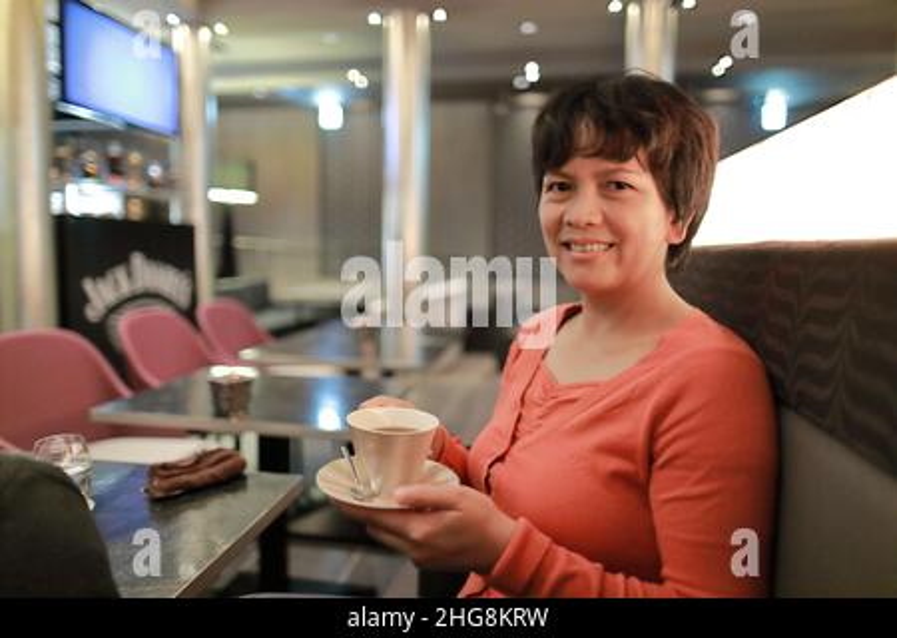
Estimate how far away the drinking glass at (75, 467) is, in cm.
98.4
